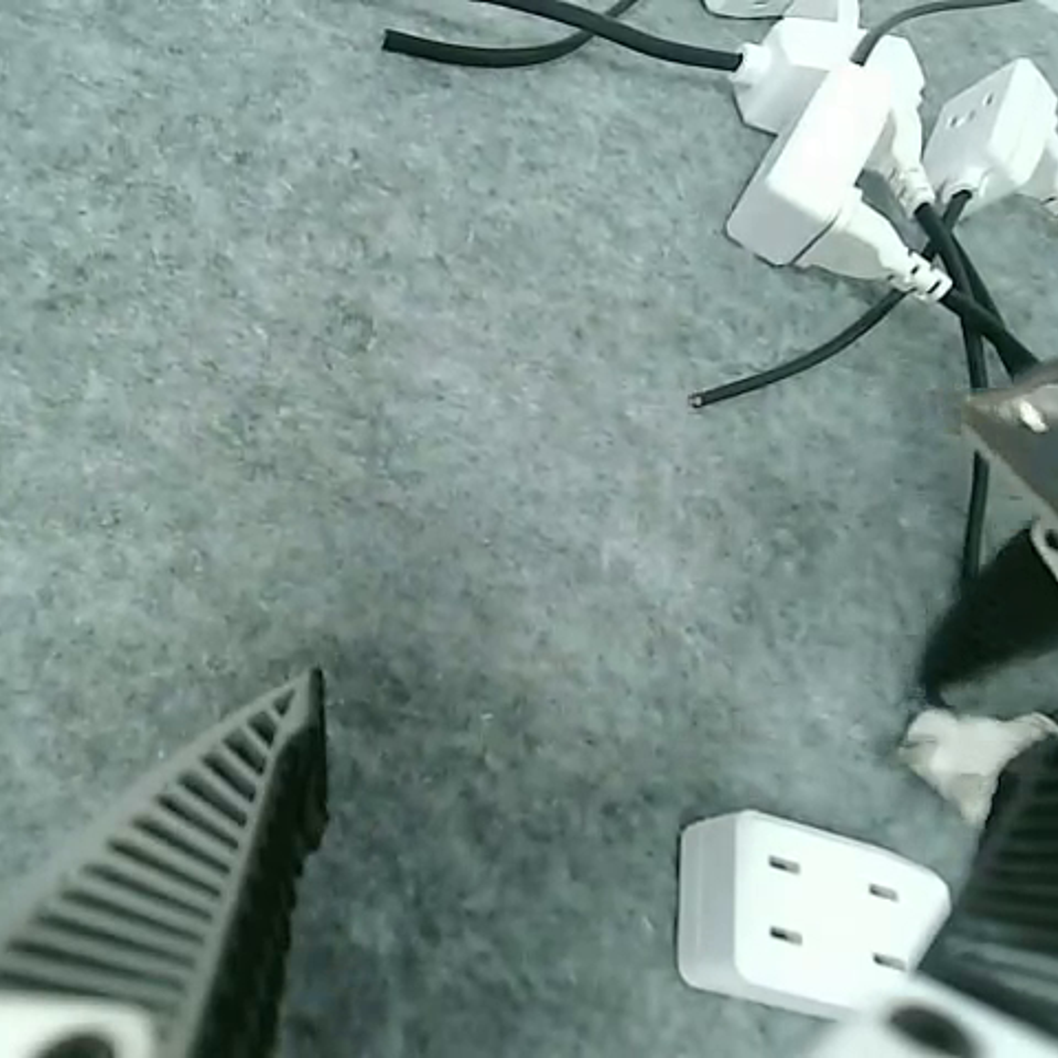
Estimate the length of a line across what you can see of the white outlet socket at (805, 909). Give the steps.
Real span ≈ 3.1 cm
Edge pixels: (783, 1007), (824, 831)
Span in the image = sqrt((824 - 783)^2 + (1007 - 831)^2) = 181 px
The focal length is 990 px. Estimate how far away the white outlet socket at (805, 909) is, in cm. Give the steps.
Distance = focal length * real span / span in the image = 990 * 3.1 / 181 = 17.0 cm
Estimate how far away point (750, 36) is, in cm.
33.3
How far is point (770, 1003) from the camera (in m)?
0.173
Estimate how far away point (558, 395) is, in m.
0.232
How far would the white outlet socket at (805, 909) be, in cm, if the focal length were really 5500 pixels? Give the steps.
Distance = focal length * real span / span in the image = 5500 * 3.1 / 181 = 94.2 cm
